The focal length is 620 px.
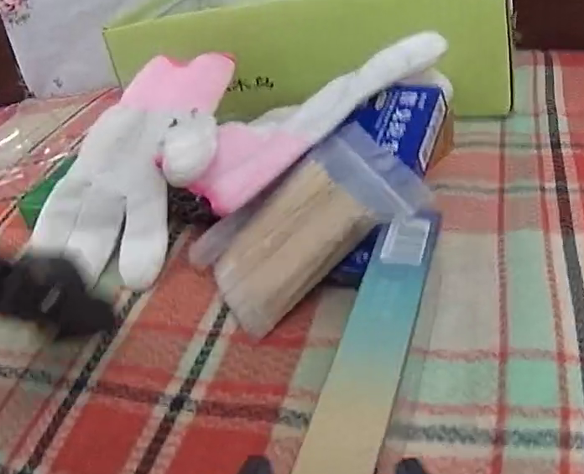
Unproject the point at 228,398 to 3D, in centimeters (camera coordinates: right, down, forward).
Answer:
(-2.4, 6.1, 23.1)

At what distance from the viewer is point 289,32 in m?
0.384

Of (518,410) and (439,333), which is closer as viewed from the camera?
(518,410)

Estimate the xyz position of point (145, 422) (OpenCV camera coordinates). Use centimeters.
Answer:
(-5.7, 7.0, 22.7)

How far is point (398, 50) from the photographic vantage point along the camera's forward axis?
308 mm

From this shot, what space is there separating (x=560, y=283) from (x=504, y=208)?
65mm

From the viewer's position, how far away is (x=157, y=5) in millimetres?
482

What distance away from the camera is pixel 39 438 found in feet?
0.750

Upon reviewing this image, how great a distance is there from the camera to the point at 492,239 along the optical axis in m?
0.286

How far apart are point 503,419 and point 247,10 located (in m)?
0.295

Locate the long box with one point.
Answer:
(362, 379)

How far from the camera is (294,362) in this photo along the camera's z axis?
24.2 cm

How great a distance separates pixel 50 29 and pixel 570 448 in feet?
2.036

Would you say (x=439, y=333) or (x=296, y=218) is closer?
(x=439, y=333)

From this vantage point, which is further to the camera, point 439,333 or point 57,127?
point 57,127

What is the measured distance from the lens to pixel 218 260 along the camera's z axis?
0.288 metres

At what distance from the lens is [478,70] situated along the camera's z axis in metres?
0.365

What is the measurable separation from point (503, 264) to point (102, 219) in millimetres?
206
